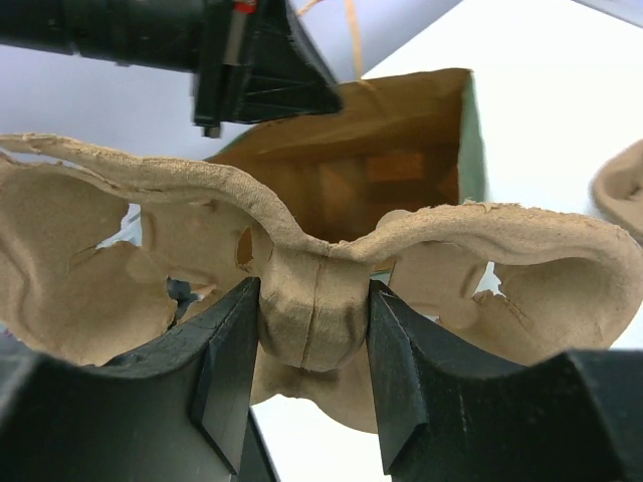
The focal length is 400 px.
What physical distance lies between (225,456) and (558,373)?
3.23 inches

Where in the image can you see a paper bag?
(387, 161)

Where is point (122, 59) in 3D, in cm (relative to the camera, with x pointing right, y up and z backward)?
(-9.6, 8.7, -19.0)

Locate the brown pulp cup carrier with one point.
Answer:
(311,301)

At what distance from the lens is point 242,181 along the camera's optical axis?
4.43 inches

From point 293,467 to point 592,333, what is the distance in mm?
394

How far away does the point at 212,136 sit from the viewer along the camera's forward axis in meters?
0.23

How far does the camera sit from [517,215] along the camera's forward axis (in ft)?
0.35

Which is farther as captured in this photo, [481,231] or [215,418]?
[481,231]

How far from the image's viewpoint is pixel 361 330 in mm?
130

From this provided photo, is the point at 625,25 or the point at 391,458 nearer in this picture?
the point at 391,458

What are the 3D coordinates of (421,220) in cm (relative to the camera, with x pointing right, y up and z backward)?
(2.8, 0.5, -10.9)

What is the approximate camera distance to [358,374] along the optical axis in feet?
0.48

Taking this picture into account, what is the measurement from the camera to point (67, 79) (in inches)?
21.20

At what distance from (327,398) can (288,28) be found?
0.18 meters

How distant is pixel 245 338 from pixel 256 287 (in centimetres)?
2.4

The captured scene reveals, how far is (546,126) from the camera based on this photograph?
50.6cm

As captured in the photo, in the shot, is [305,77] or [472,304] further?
[305,77]

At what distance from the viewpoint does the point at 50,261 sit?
0.459 feet
